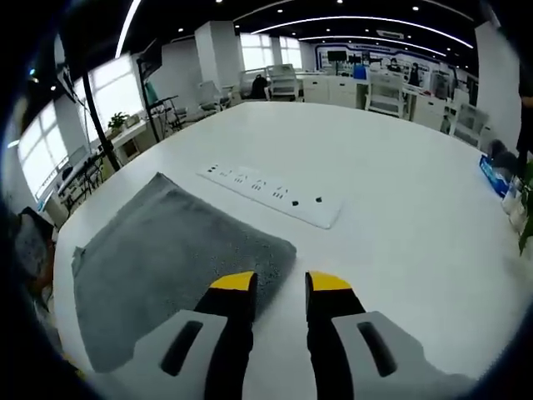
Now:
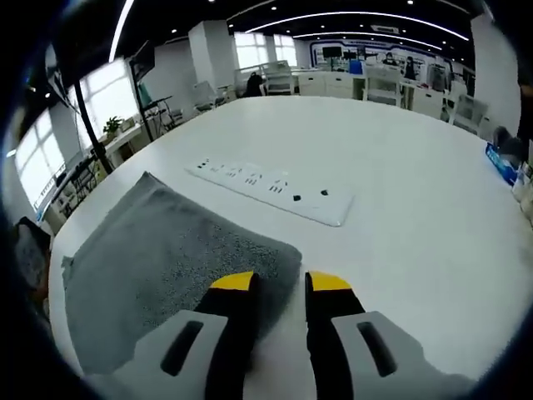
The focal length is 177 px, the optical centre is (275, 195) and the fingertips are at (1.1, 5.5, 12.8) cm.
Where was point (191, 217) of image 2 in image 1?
[204, 216]
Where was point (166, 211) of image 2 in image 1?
[180, 210]
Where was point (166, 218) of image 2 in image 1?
[181, 217]
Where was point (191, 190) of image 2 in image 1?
[204, 192]
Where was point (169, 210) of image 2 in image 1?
[183, 209]
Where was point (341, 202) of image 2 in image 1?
[332, 207]
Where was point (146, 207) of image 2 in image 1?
[160, 205]
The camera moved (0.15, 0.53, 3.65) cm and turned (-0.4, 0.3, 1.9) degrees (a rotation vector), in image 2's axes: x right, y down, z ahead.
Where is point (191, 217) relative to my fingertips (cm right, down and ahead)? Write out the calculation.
Match in image 1: (204, 216)
Lens distortion: too large to triangulate
Depth ≈ 18.9 cm
Right of the camera ≈ -9.9 cm
Down from the camera ≈ 2.7 cm
From the fingertips = (right, down, depth) - fingertips = (-9.9, 2.7, 18.9) - (1.1, 5.5, 12.8) = (-11.0, -2.8, 6.1) cm
Would the fingertips close on that exact spot? no
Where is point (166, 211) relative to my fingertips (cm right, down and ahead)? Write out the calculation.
Match in image 1: (180, 210)
Lens distortion: too large to triangulate
Depth ≈ 21.1 cm
Right of the camera ≈ -15.2 cm
Down from the camera ≈ 2.2 cm
From the fingertips = (right, down, depth) - fingertips = (-15.2, 2.2, 21.1) - (1.1, 5.5, 12.8) = (-16.3, -3.3, 8.3) cm
Would the fingertips close on that exact spot? no
